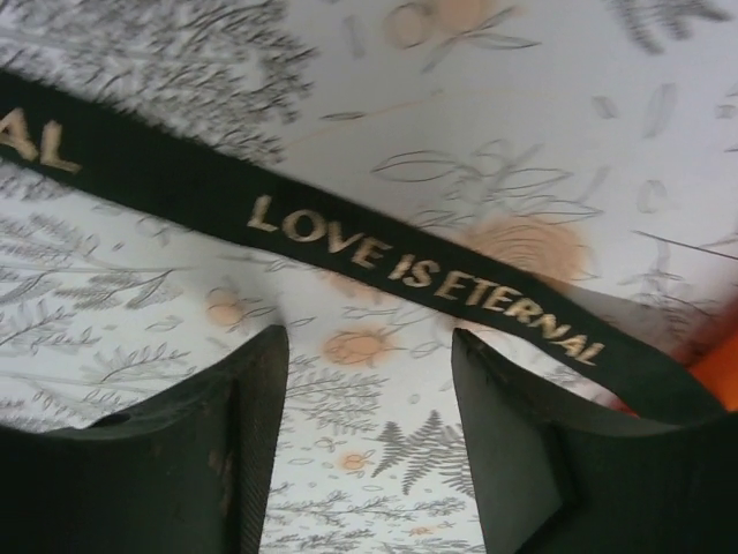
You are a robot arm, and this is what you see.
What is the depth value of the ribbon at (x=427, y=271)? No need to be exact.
5 inches
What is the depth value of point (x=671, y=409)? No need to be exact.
6 inches
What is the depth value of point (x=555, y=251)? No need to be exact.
5 inches
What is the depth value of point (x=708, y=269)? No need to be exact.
6 inches
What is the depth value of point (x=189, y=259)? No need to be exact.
5 inches
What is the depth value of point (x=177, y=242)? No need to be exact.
5 inches
